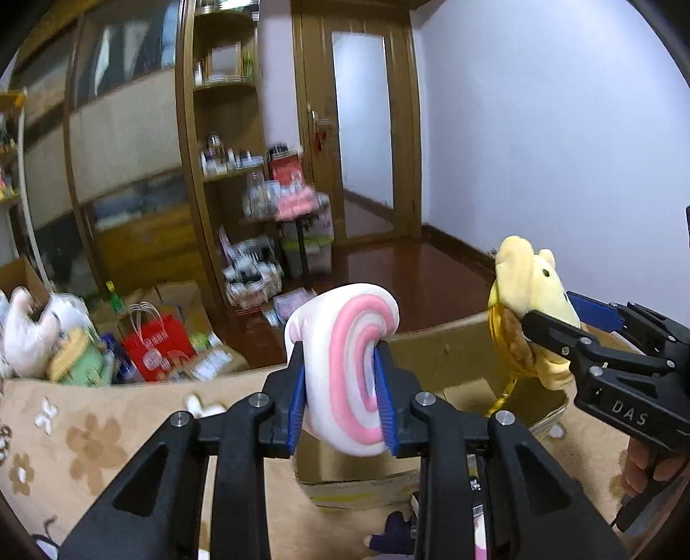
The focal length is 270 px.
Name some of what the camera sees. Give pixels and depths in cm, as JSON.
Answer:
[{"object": "pink-swirl plush", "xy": [340, 366], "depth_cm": 9.4}]

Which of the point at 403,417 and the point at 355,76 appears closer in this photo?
the point at 403,417

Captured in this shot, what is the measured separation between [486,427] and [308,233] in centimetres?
140.1

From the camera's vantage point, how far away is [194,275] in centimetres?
117.9

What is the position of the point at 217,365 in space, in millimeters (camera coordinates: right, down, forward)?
(-377, 256, 721)

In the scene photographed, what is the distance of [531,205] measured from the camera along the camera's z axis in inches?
42.76

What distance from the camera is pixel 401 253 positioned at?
188.2 cm

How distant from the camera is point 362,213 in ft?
6.486

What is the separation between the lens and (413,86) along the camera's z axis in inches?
60.78

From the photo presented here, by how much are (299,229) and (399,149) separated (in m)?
1.123

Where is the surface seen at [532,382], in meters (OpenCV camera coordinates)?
(0.196, 0.105, 0.207)

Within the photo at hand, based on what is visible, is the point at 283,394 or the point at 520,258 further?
the point at 520,258

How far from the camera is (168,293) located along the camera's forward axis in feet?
3.352

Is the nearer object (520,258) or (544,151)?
(520,258)

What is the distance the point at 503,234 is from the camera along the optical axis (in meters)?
1.338

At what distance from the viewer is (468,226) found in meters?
1.621

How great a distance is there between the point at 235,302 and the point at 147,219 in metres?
0.623

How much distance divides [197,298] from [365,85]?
1731 millimetres
